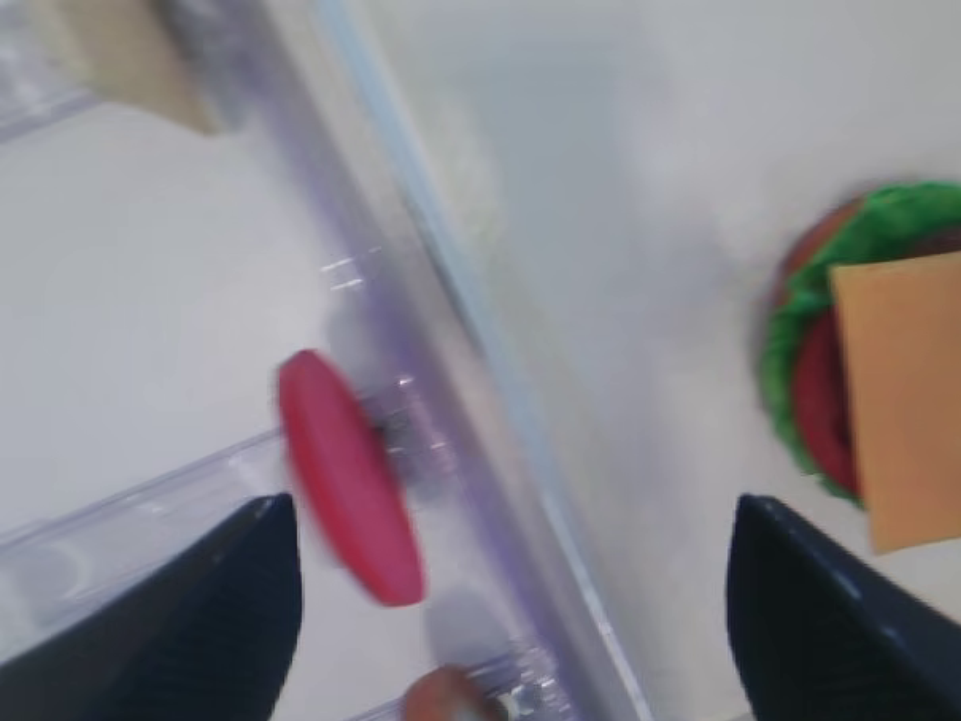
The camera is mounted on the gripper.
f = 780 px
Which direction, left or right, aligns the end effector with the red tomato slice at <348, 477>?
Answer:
left
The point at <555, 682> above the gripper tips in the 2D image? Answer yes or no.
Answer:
No.
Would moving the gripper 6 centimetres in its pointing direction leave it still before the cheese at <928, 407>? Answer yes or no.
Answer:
Yes.
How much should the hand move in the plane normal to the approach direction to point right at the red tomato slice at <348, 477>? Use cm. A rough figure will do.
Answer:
left 4 and down 4
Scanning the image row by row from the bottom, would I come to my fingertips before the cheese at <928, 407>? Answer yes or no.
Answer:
Yes.
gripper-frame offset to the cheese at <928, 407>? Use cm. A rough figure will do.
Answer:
right 12, down 3 and forward 10
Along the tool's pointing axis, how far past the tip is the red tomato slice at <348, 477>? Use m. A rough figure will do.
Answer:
0.08
